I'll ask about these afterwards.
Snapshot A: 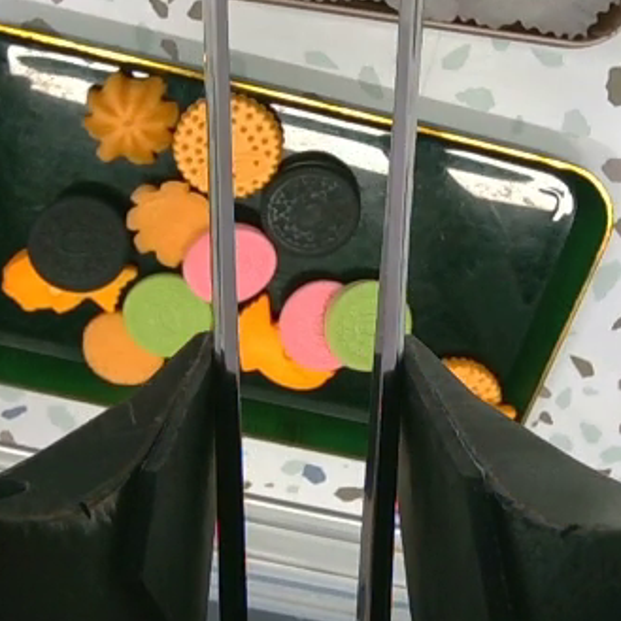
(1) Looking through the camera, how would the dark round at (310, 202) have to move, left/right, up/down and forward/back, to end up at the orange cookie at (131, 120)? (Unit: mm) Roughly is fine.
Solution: 78 millimeters left, 35 millimeters up and 13 millimeters back
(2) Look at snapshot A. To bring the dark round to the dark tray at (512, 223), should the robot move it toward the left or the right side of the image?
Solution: right
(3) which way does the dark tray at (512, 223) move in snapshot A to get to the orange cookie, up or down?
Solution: up
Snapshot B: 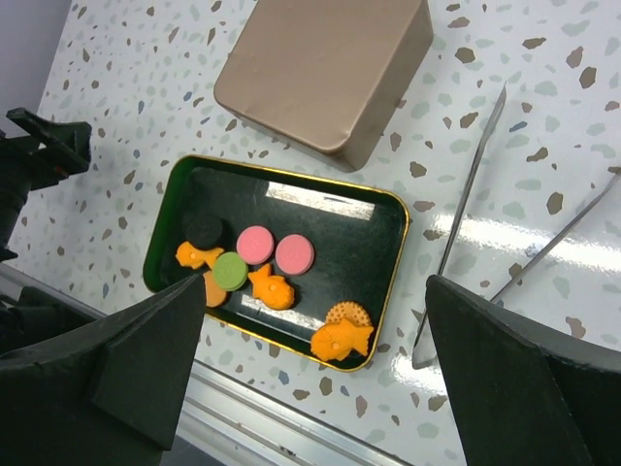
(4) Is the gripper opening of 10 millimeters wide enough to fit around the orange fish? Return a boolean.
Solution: false
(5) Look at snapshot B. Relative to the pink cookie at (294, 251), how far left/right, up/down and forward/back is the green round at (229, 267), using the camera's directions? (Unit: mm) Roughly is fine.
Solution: 77 millimeters left, 19 millimeters down and 25 millimeters forward
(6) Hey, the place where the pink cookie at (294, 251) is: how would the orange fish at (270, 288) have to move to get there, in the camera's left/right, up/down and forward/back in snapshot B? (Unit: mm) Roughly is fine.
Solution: 26 millimeters right, 40 millimeters up and 3 millimeters forward
